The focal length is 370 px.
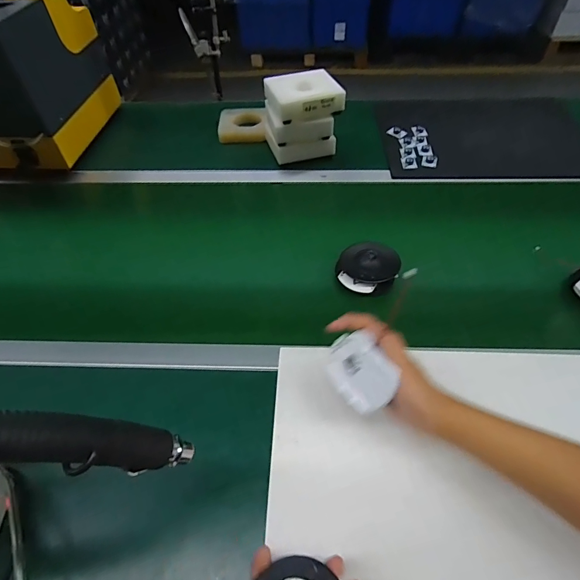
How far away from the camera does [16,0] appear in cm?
73.9

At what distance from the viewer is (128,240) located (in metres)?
1.156

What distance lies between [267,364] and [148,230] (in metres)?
0.797

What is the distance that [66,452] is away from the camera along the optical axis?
22.7 cm

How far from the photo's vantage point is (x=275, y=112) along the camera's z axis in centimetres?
77.2

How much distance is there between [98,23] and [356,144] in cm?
198.8

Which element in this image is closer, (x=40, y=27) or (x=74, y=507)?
(x=74, y=507)

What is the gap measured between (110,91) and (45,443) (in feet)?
3.347

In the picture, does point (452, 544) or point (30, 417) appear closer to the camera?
point (30, 417)

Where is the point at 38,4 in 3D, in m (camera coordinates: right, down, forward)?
(-0.484, -0.548, 0.736)

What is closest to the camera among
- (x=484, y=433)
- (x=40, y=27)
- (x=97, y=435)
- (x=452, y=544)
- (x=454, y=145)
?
(x=97, y=435)

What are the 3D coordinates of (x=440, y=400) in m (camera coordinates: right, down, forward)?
(0.153, 0.112, 0.377)

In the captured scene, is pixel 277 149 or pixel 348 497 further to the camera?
pixel 277 149

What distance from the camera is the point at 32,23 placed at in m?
0.723

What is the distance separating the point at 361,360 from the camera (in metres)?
0.395

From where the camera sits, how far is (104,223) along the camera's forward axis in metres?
1.095

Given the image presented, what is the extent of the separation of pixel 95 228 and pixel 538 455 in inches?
44.83

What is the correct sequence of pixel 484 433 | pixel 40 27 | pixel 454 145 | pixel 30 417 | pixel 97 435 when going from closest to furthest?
pixel 30 417, pixel 97 435, pixel 484 433, pixel 40 27, pixel 454 145

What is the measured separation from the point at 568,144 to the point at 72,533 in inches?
45.02

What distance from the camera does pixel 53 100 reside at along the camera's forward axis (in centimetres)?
77.5

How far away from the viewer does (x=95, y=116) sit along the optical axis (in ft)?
3.020

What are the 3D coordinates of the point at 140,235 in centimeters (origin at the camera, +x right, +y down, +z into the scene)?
(-45.9, -16.7, 115.8)

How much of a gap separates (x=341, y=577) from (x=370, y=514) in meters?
0.138
